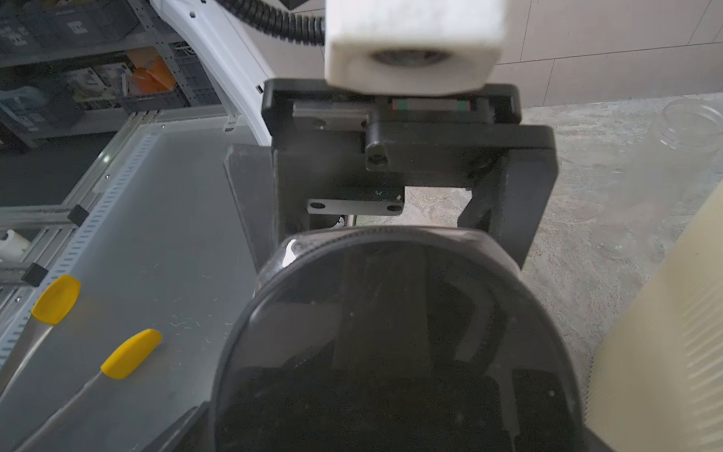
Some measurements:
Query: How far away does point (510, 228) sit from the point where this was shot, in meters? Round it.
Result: Close to 0.12 m.
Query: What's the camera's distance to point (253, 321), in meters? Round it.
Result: I'd say 0.07 m.
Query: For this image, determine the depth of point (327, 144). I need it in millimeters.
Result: The depth is 144 mm.
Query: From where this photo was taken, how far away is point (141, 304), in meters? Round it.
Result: The camera is 0.50 m from point (141, 304).
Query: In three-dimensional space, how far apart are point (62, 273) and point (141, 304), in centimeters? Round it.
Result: About 18 cm.
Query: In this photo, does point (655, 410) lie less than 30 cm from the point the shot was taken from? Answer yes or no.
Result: yes
